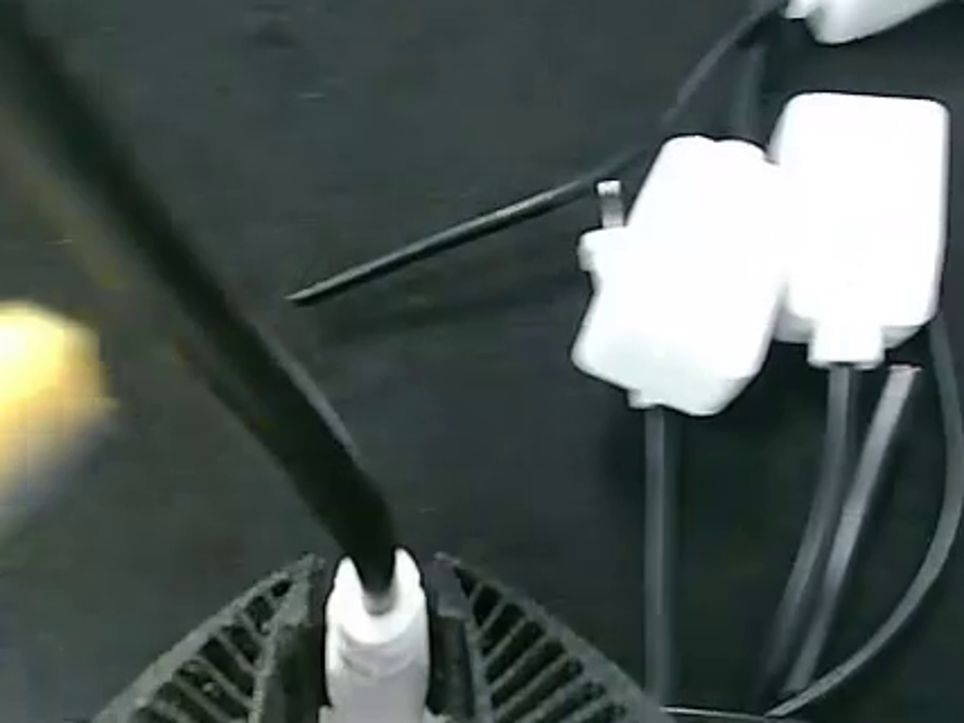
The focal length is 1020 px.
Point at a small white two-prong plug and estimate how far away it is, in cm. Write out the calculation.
Pixel: (378, 690)
Edge pixels: (323, 665), (430, 665)
Span in the image = 430 - 323 = 107 px
Actual span ~ 1.3 cm
Distance = focal length * actual span / span in the image = 1020 * 1.3 / 107 = 12.4 cm
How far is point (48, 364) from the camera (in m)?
0.07
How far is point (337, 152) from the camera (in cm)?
24.1
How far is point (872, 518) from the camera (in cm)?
20.7
